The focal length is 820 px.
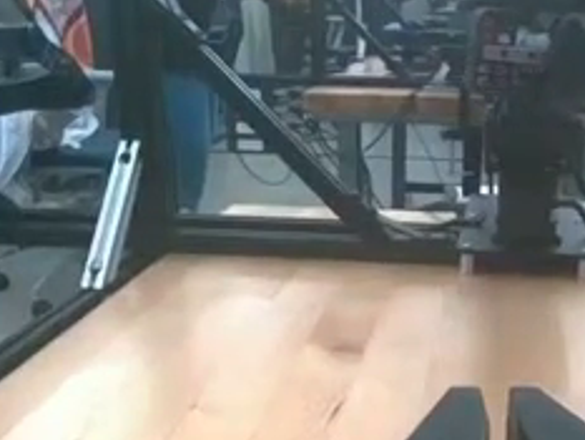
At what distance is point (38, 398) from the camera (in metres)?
0.54

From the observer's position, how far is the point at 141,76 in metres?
0.80

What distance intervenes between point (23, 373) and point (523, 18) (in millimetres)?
431

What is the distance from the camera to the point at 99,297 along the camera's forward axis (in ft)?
2.39

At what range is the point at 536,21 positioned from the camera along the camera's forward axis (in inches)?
23.06

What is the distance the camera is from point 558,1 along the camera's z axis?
583 mm

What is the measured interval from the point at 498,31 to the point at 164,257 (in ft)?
1.33

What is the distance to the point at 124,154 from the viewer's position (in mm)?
812

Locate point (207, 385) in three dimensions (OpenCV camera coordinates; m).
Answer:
(-0.055, 0.110, 0.543)

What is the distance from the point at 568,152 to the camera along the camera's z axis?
2.322 ft

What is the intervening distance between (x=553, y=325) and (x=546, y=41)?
214 mm

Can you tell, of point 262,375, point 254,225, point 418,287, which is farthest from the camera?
point 254,225

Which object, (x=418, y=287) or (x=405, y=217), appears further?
(x=405, y=217)

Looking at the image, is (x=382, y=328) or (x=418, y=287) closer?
(x=382, y=328)

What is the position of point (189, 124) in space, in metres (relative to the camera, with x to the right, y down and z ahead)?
(-0.102, -0.097, 0.881)

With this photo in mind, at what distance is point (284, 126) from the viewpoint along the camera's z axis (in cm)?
77.8

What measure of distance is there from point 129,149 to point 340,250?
220 millimetres

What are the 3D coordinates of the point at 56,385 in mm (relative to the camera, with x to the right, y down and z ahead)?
(-154, 111, 558)

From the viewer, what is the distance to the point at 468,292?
0.68 metres

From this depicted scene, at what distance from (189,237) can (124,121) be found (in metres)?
0.12

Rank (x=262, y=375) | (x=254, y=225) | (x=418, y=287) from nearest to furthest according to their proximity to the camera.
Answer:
(x=262, y=375) → (x=418, y=287) → (x=254, y=225)

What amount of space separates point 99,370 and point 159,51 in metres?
0.34

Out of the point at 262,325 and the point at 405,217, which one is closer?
the point at 262,325
